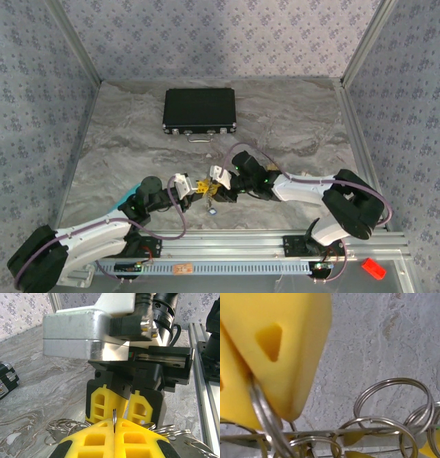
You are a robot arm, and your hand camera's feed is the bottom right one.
The image puts the point at (348, 409) at a depth of 0.18 metres.
The estimated depth of the point at (376, 325) from the camera is 0.22 metres.
From where the picture was taken, the point at (229, 325) is about 0.04 metres away.
The point at (395, 333) has a depth from the camera of 0.21 metres.
